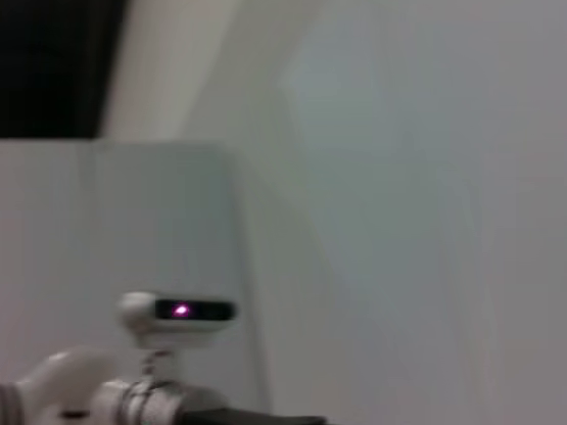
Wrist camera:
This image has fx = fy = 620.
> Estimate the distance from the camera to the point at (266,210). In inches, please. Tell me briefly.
Roughly 43.7 in from the viewpoint.
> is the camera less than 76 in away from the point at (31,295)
Yes
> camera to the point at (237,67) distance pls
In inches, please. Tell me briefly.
About 48.2 in.
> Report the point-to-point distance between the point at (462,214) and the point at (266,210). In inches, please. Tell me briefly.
Straight line: 20.0 in.
